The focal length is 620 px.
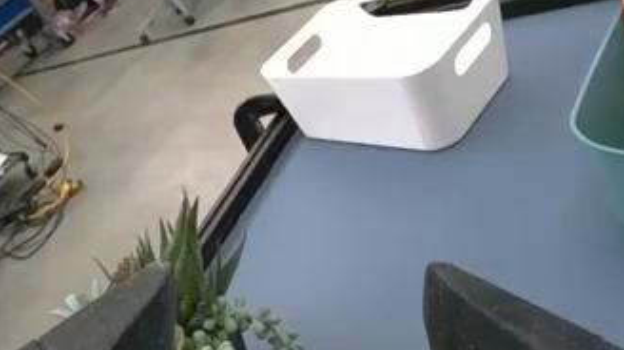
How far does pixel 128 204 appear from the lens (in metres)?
2.492

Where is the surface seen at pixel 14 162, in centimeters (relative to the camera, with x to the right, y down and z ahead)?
(-156.9, -6.5, 309.3)

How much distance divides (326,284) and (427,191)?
0.109 metres

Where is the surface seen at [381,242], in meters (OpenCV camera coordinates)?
(0.050, 0.050, 0.466)

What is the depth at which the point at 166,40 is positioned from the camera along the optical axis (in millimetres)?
3993

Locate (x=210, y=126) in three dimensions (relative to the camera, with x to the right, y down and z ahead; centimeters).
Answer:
(-46.2, -21.7, 274.3)

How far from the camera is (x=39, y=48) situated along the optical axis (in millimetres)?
5131

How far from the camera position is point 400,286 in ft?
1.392

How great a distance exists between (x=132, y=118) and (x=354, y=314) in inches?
117.20

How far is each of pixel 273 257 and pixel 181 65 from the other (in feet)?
10.432

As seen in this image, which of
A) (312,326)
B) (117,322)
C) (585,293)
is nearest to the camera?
(117,322)

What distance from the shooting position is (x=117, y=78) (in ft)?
12.514

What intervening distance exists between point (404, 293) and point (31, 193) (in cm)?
291.4

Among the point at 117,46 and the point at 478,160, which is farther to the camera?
the point at 117,46

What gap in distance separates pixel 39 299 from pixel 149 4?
326.0cm

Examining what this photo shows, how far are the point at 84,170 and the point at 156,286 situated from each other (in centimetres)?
304.4

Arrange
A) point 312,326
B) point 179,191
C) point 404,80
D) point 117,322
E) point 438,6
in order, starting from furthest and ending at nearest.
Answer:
point 179,191 → point 438,6 → point 404,80 → point 312,326 → point 117,322

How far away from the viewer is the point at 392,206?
492 mm

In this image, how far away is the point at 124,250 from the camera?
7.323 feet

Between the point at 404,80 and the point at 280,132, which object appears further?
the point at 280,132

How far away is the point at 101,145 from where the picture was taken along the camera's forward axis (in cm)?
309.6

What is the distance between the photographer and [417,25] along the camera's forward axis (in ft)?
1.954

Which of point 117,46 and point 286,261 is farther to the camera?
point 117,46
